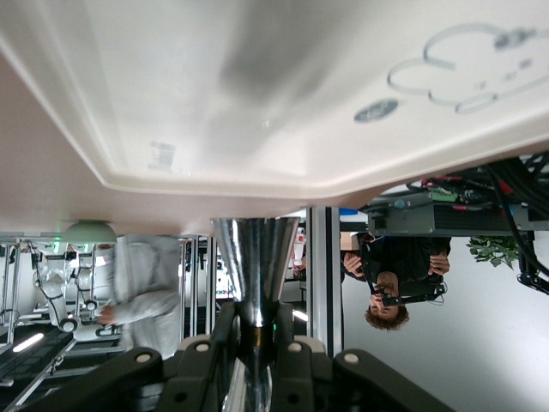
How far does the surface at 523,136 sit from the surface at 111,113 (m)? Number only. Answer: 0.212
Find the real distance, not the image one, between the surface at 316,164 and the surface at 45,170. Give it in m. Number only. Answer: 0.230
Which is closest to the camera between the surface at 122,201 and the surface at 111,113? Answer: surface at 111,113
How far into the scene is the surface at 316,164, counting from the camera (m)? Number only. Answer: 0.264
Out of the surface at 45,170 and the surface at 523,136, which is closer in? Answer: surface at 523,136
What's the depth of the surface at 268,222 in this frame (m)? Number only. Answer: 0.133
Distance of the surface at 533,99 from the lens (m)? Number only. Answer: 0.150
